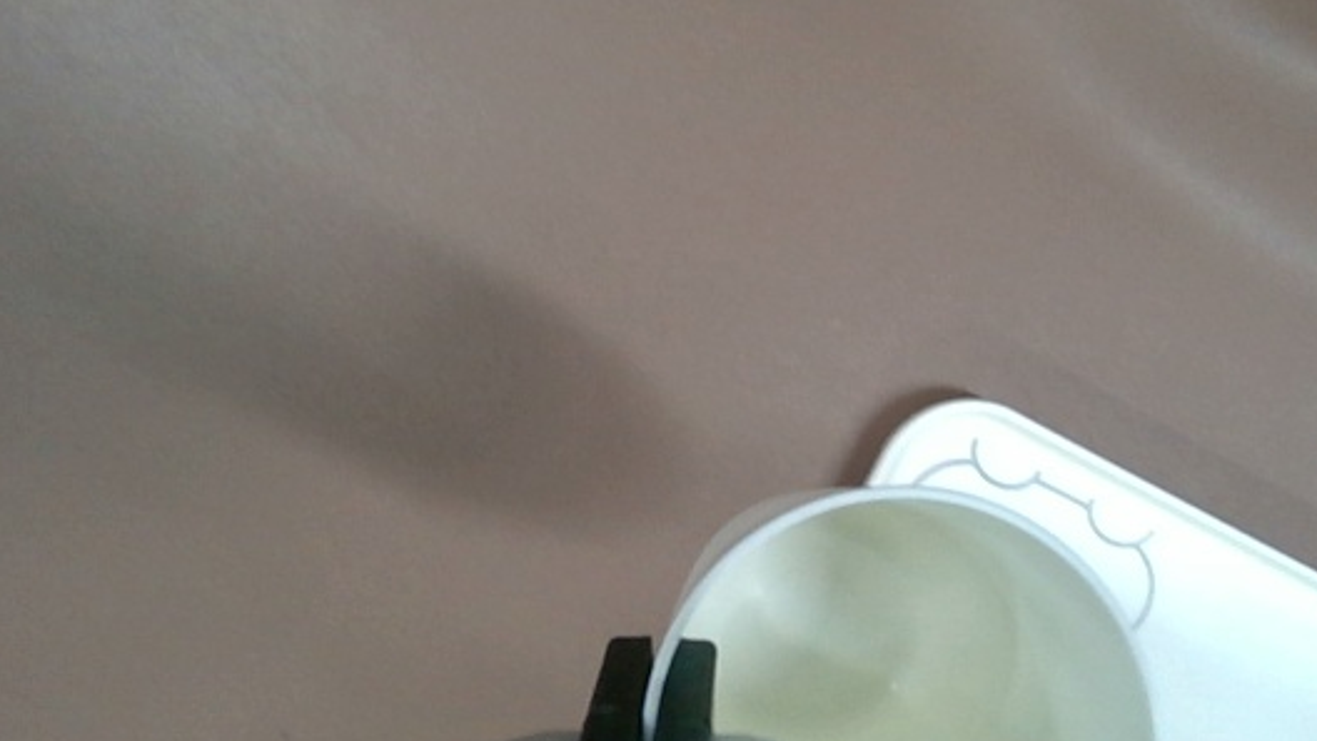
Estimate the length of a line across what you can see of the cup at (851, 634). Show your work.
Real size ~ 7.8 cm
Endpoints: (690, 583), (1151, 729)
Apparent size = sqrt((1151 - 690)**2 + (729 - 583)**2) = 484 px
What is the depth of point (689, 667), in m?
0.150
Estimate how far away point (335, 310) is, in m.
0.310
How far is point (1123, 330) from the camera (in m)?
0.343
